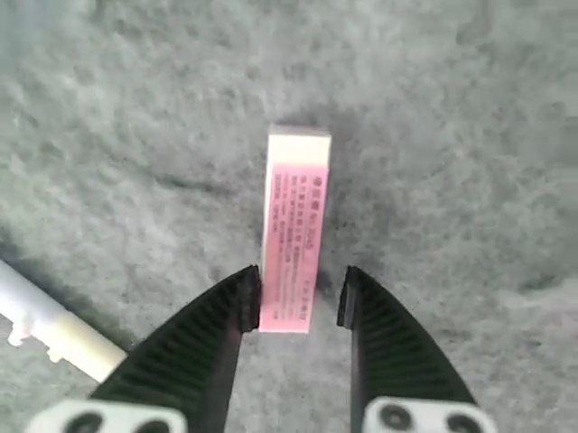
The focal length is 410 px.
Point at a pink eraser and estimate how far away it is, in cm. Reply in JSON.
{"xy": [297, 226], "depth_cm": 11.6}
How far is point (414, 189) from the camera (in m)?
0.12
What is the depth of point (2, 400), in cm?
16.2
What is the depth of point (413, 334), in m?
0.10
